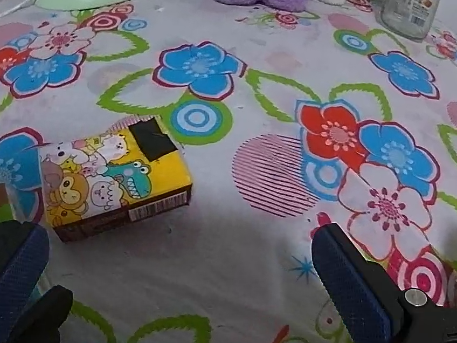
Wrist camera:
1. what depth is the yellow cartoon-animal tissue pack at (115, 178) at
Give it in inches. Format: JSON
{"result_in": 6.4}
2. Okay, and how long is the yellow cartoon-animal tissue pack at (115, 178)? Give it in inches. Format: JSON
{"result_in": 2.9}
